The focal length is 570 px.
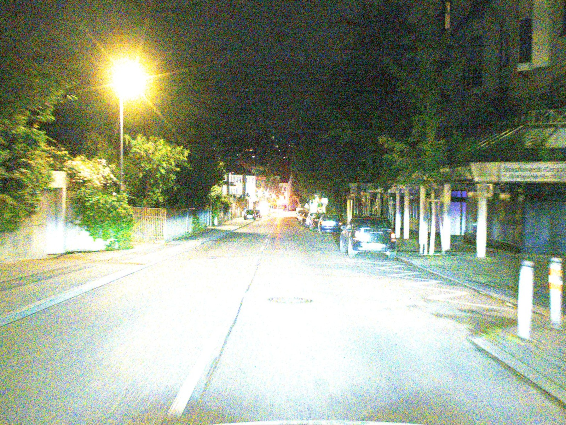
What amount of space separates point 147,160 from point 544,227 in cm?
1925

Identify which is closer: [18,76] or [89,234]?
[18,76]

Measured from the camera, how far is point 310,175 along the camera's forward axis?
58.1 m

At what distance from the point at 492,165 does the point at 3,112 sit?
14462mm

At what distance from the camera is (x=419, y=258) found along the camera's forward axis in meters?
19.1

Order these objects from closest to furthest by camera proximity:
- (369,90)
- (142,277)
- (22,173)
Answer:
(142,277) → (22,173) → (369,90)

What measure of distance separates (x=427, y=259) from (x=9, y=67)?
43.2 ft

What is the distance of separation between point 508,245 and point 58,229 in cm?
1674

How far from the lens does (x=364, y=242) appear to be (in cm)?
1992

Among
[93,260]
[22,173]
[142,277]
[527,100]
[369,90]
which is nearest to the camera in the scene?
[142,277]

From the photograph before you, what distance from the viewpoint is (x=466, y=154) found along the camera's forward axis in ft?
63.1

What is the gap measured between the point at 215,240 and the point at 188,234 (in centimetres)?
228

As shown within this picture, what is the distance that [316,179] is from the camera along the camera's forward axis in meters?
60.6

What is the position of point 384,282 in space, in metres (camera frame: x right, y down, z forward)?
(2.30, 1.51, 12.93)

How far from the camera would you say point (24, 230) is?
16.0 m

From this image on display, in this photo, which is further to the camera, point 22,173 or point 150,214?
point 150,214

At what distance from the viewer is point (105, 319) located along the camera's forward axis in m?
8.16

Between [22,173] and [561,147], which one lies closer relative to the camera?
[22,173]

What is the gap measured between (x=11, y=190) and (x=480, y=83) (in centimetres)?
2294

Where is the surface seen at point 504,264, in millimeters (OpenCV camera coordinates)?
(6725, 1504, 17185)

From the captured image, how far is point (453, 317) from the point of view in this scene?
849cm

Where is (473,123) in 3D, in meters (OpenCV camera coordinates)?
(9.25, -4.10, 27.52)

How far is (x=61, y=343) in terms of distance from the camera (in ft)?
22.3
